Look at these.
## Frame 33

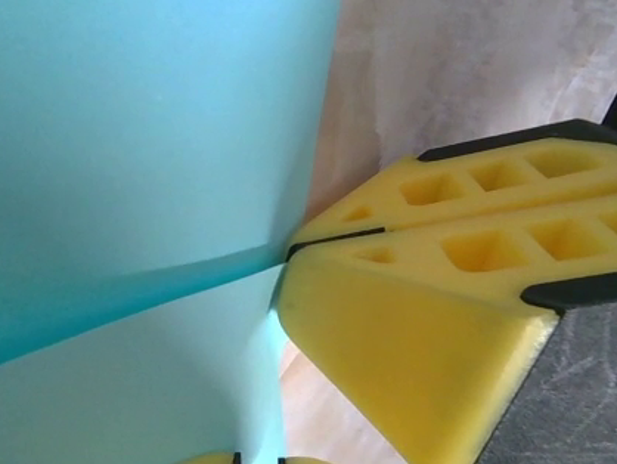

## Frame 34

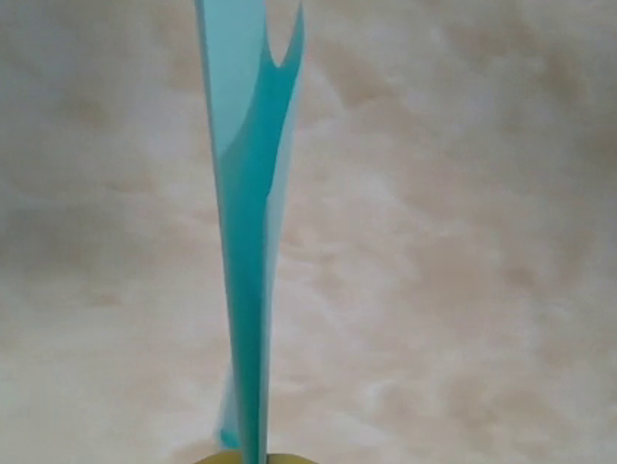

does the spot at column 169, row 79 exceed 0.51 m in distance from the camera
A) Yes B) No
B
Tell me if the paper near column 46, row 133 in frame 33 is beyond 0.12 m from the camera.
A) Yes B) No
B
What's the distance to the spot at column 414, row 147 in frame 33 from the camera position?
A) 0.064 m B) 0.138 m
B
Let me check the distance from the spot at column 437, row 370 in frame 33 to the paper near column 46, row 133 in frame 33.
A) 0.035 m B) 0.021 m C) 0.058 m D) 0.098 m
C
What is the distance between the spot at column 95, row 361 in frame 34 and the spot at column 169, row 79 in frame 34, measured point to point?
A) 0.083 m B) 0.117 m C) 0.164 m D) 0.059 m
B
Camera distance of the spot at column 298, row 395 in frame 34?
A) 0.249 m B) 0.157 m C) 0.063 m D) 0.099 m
A
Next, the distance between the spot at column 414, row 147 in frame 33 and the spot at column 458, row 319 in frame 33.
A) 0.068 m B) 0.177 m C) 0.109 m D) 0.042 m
A
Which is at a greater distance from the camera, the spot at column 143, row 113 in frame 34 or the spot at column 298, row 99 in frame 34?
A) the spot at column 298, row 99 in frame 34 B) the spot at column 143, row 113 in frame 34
A
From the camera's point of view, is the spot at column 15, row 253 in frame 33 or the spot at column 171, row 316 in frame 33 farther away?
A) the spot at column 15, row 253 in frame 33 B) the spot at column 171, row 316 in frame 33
B
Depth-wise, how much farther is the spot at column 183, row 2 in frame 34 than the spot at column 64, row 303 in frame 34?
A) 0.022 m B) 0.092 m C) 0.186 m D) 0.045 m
D
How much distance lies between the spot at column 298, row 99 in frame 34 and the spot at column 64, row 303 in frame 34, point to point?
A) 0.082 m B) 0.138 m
B
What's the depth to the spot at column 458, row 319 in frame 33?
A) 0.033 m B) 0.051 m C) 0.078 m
C
